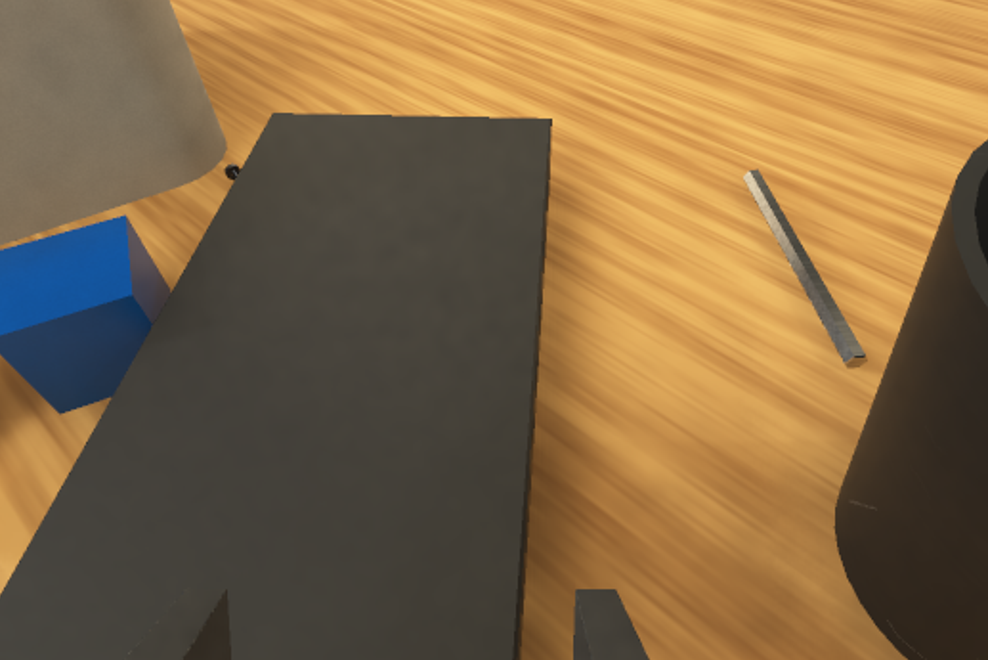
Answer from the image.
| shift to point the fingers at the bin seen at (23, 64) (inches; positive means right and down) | (-5, -4) |
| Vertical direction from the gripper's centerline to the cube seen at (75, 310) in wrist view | up |
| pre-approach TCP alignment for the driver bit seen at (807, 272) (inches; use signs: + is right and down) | (+4, -1) |
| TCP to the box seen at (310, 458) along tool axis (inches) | 2 |
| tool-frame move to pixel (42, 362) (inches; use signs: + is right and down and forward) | (-4, +0, +4) |
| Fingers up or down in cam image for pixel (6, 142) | up |
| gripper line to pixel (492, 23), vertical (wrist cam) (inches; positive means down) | -5 |
